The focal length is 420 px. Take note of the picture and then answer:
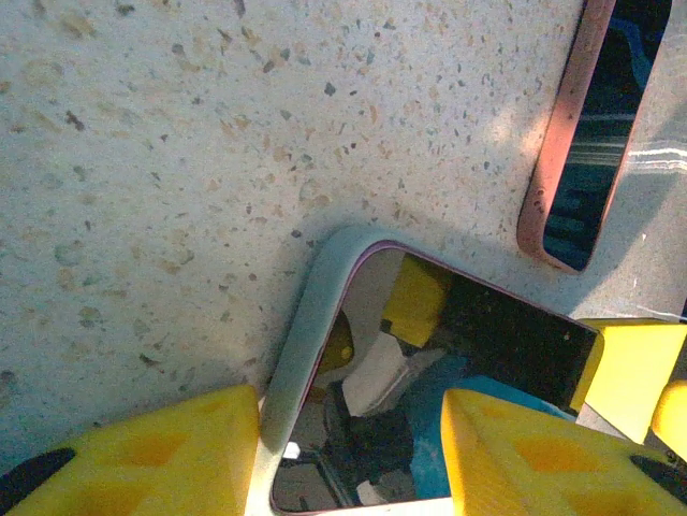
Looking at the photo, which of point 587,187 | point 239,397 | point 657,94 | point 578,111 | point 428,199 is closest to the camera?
point 239,397

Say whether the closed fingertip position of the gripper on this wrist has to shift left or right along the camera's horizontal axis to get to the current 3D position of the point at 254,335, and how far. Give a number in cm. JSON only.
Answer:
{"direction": "left", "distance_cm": 2.1}

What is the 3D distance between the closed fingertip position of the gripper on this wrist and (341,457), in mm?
18

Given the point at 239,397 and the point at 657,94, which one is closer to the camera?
the point at 239,397

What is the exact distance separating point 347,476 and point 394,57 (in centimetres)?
10.7

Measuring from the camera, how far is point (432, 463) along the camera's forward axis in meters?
0.124

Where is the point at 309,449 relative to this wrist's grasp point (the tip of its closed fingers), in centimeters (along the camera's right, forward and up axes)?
(-0.9, 0.3, -1.0)

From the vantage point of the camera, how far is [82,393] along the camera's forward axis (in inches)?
2.83

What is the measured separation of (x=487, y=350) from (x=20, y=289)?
0.116 meters

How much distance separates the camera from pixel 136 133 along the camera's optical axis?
0.069m

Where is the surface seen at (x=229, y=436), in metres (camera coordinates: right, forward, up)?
(-0.020, 0.074, -0.032)

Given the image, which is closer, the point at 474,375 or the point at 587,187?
the point at 474,375

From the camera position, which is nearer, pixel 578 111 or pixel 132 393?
pixel 132 393

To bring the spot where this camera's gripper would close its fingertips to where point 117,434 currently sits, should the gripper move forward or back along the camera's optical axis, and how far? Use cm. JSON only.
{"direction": "back", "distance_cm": 2.5}

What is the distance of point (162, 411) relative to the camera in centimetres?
7.7

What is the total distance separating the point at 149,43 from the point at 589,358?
19.1cm

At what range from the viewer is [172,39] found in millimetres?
70

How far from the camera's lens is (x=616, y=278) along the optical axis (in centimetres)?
29.7

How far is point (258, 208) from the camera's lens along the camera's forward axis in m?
0.088

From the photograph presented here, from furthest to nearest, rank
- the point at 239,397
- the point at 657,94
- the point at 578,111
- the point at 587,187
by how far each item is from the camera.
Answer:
1. the point at 657,94
2. the point at 587,187
3. the point at 578,111
4. the point at 239,397

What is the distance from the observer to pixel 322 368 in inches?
3.66

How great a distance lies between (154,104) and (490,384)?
121 mm

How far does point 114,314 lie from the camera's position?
0.073 meters

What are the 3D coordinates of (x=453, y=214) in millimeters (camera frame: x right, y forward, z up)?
(36, 138, 14)

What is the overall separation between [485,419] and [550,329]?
3.46 inches

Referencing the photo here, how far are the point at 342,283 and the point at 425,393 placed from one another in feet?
0.150

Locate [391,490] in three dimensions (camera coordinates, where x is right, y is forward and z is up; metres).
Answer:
(0.013, 0.116, -0.065)
